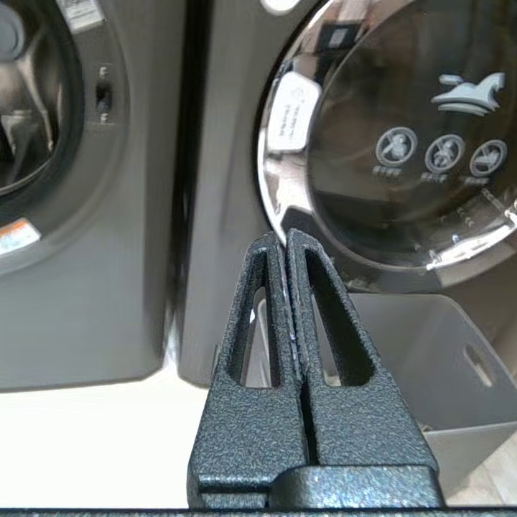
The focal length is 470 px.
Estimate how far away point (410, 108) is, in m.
0.644
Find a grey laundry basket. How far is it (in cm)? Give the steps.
Position in the image: (467, 404)
Endpoints: (412, 295), (489, 455)
Apparent span = sqrt((489 - 412)^2 + (455 - 295)^2) = 178 px
True span ≈ 28.0 cm
Distance from the camera = focal length * true span / apparent span = 470 * 28.0 / 178 = 73.9 cm
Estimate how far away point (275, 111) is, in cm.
61.6
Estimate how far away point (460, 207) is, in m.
0.758
